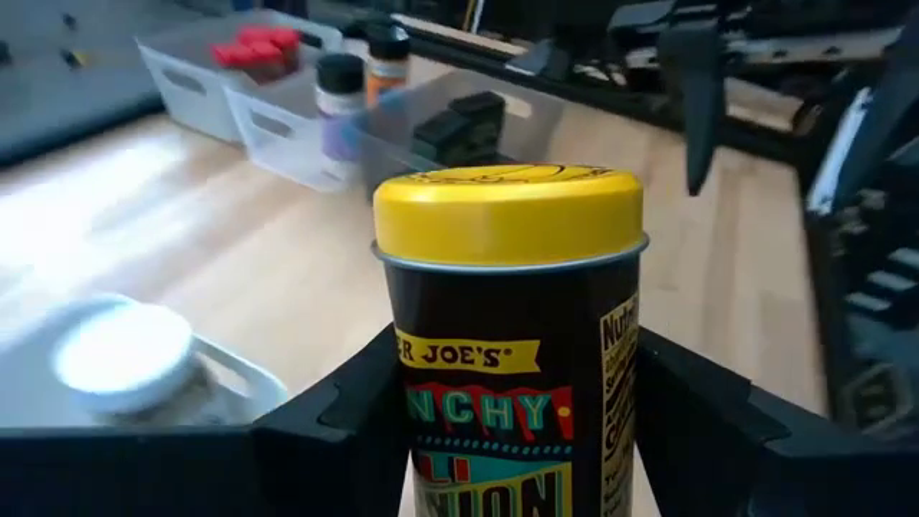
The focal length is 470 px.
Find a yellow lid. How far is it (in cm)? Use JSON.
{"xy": [506, 216], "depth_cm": 6.6}
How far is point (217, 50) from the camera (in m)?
0.48
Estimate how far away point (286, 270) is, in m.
0.38
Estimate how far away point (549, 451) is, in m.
0.08
